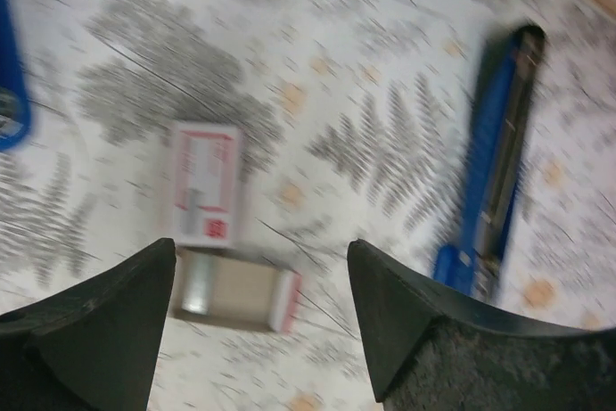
Question: To grasp the small white box at pixel (202, 210), what opening width is needed?
Answer: 3.9 cm

Question: How long does the small white box at pixel (202, 210) measure from end to end?
Answer: 6.9 cm

Question: Estimate the true distance between the small white box at pixel (202, 210) and the blue stapler at pixel (468, 259).
Answer: 15.7 cm

Question: Depth estimate for the small white box at pixel (202, 210), please.
Answer: 21.8 cm

